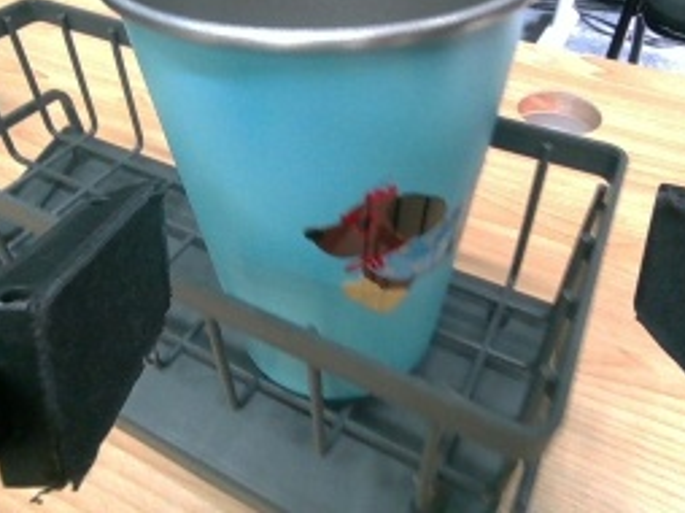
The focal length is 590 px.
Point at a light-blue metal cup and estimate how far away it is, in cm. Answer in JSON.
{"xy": [319, 6], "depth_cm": 15.3}
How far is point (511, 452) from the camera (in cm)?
9.9
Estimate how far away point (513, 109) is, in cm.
36.0
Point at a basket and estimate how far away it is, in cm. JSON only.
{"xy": [511, 371], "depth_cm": 17.1}
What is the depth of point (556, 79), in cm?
38.9
